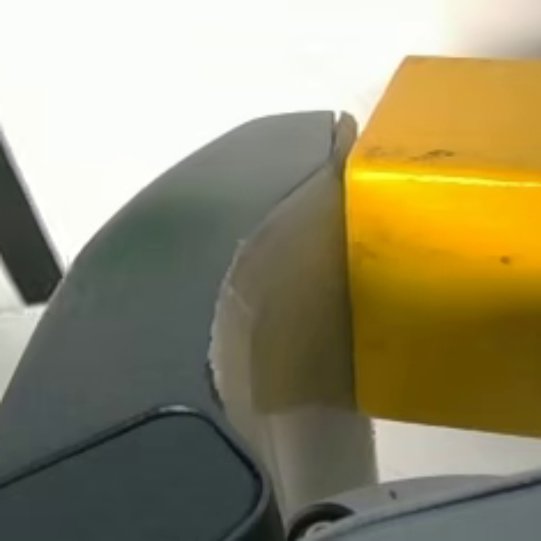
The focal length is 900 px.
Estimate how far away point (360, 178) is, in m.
0.107
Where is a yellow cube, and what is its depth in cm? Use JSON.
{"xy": [521, 256], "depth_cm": 10.6}
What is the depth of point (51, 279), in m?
0.282
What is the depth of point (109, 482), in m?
0.070
